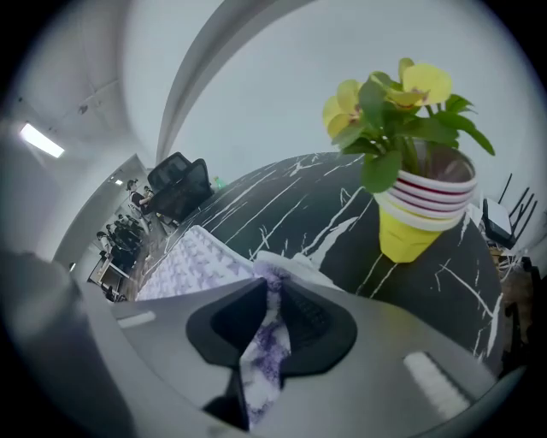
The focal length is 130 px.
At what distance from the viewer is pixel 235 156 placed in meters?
0.979

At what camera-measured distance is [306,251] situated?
0.172 metres

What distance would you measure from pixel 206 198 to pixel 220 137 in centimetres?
51.3

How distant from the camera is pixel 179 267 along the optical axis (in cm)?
23.2

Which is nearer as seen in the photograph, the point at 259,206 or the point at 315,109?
the point at 259,206

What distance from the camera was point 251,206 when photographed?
29.9 cm

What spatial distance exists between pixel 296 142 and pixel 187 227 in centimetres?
69.0

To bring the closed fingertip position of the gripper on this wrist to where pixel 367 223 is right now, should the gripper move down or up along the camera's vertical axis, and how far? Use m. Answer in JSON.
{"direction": "up", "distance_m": 0.041}

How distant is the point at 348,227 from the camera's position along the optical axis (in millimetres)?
173

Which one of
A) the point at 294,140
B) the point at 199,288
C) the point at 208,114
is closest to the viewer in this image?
the point at 199,288

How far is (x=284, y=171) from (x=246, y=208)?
164mm

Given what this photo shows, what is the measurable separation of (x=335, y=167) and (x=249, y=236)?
0.257m

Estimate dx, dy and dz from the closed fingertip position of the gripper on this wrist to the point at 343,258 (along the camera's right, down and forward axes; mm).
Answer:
(91, 2, 40)

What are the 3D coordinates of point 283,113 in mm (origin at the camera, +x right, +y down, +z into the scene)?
(38, -541, 582)

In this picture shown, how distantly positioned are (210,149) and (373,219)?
1.334 metres

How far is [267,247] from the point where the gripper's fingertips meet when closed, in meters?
0.092

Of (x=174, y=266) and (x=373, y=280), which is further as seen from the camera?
(x=174, y=266)

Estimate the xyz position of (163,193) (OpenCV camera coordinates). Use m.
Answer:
(-0.683, -0.130, 0.634)

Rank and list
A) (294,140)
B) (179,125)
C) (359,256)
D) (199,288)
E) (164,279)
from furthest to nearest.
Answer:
(179,125) → (294,140) → (164,279) → (199,288) → (359,256)

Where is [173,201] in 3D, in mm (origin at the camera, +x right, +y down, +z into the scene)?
(-689, -92, 728)

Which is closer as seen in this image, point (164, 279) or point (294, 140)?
point (164, 279)

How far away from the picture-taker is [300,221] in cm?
21.3

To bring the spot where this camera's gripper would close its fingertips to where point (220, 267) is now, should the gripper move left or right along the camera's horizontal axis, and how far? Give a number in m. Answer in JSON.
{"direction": "left", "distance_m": 0.084}

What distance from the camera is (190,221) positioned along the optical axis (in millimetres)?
470

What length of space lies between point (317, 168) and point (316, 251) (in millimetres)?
231

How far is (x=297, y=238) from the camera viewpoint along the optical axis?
0.632 ft

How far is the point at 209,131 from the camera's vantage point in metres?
0.904
